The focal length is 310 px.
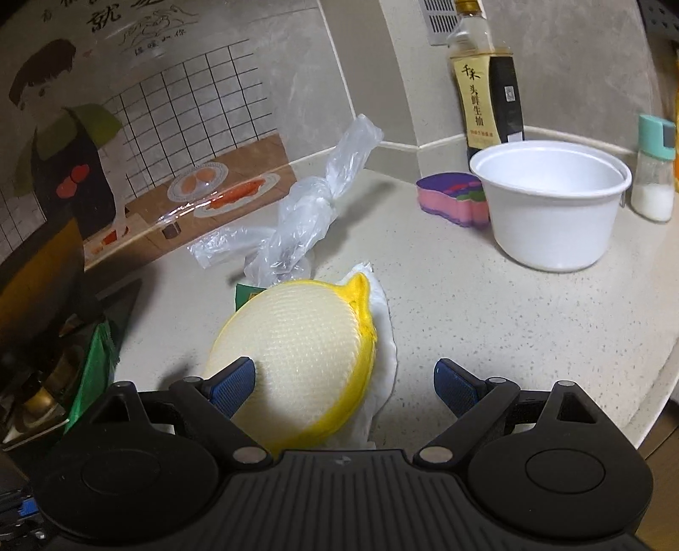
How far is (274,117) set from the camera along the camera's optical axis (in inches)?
19.58

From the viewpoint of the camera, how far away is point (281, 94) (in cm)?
48.1

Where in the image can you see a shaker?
(656, 170)

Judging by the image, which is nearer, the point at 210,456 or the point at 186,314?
the point at 210,456

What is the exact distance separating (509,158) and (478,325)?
6.93 inches

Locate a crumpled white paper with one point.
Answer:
(382, 339)

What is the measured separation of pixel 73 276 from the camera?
253 millimetres

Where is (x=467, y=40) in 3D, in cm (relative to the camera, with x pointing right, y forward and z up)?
(16.1, 29.1, 31.7)

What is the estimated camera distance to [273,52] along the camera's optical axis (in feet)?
1.428

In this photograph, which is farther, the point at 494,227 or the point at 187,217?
the point at 187,217

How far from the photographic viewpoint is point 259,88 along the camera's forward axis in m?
0.462

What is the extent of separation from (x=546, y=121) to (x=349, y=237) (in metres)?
0.364

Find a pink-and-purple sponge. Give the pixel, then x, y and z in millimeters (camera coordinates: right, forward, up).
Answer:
(450, 199), at (113, 311, 91)

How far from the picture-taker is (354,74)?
0.464m

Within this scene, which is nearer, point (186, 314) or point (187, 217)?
point (186, 314)

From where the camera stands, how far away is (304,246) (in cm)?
29.0

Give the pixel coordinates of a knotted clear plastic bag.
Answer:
(314, 204)

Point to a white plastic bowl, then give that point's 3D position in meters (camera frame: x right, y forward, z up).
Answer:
(552, 204), at (0.141, 0.174, 0.056)

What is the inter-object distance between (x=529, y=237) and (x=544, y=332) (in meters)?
0.075

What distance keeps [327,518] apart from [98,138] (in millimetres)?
618

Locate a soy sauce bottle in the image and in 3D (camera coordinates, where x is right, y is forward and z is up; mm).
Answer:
(488,85), at (185, 310, 255)

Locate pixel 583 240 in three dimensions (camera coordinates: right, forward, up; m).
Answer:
(0.181, 0.186, 0.035)

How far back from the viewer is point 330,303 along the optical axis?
0.548 feet
